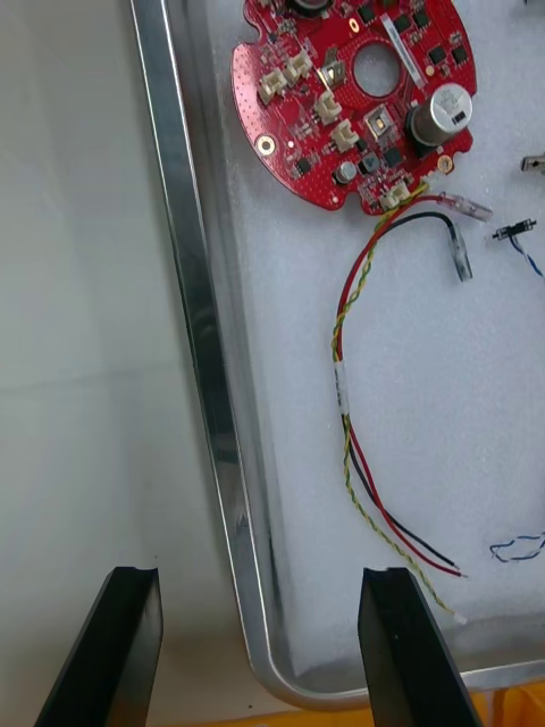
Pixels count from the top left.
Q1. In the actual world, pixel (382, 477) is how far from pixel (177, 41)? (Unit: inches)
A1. 7

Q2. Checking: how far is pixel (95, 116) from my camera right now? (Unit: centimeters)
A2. 17

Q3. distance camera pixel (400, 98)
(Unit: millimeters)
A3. 163

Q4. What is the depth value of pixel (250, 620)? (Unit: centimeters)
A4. 19

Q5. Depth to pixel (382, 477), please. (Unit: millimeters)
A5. 205

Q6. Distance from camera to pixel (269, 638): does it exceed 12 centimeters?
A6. Yes

